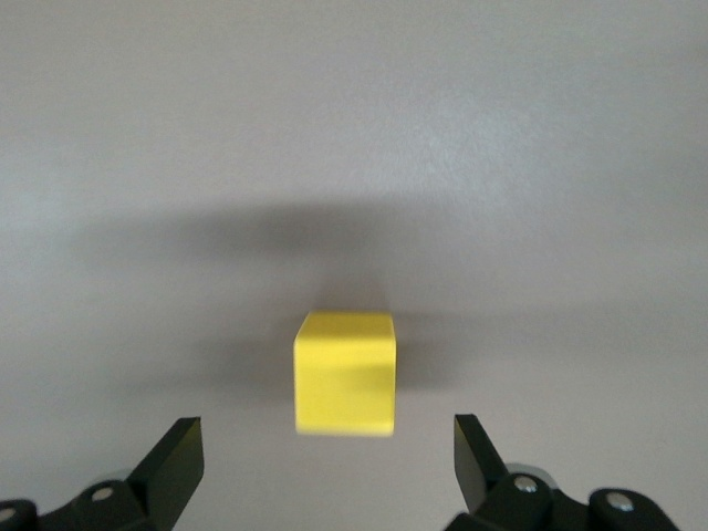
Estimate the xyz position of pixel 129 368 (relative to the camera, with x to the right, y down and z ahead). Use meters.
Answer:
(-0.143, 0.064, 0.267)

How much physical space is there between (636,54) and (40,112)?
1.088ft

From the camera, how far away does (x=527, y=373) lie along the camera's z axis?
0.845 feet

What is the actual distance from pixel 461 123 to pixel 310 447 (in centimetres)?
21.6

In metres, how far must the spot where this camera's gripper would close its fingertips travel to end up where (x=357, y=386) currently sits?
0.040

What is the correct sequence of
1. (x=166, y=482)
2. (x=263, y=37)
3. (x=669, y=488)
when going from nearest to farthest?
1. (x=166, y=482)
2. (x=263, y=37)
3. (x=669, y=488)

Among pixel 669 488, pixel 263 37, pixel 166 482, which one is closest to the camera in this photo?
pixel 166 482

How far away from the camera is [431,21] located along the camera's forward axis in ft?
0.745

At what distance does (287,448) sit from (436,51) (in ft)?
0.826

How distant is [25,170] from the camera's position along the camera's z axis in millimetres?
249

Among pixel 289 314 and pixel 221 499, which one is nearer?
pixel 289 314

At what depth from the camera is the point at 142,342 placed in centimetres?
26.4

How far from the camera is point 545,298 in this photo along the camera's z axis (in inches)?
9.83

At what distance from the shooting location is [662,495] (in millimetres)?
267

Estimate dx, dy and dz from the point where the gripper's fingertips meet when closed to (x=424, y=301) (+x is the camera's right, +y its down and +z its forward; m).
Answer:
(0.051, -0.040, 0.089)

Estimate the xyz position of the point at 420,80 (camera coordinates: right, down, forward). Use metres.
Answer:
(0.035, -0.102, 0.232)

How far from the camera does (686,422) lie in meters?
0.259

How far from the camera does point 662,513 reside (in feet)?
0.303

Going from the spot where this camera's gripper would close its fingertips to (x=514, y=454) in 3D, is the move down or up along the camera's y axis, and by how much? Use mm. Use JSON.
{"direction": "down", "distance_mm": 58}

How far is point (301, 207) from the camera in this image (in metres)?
0.246

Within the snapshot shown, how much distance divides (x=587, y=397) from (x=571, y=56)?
196 mm

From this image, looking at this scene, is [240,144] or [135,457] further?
[135,457]

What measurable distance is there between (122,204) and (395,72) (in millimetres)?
174

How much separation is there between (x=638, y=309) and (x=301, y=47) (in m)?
0.243

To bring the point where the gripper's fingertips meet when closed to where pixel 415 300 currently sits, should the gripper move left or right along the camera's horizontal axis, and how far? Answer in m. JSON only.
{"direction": "right", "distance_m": 0.045}

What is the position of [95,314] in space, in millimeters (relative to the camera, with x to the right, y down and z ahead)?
(-161, 29, 262)

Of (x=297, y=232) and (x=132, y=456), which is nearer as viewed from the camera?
(x=297, y=232)
